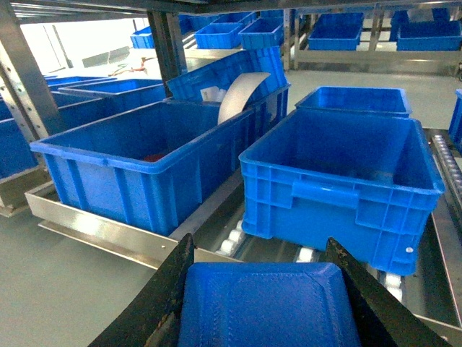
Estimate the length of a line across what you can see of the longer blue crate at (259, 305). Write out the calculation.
True span ≈ 3.9 cm
Opposite edges: (183, 305), (349, 305)
Span in pixels = 349 − 183 = 166 px
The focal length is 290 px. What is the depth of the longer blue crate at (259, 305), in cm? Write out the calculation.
Distance = focal length × true span / span in pixels = 290 × 3.9 / 166 = 6.8 cm
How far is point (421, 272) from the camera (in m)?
0.489
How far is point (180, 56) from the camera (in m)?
1.239
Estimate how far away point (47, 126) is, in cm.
77.4
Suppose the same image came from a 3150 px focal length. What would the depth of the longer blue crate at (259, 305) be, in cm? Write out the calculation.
Distance = focal length × true span / span in pixels = 3150 × 3.9 / 166 = 74.0 cm
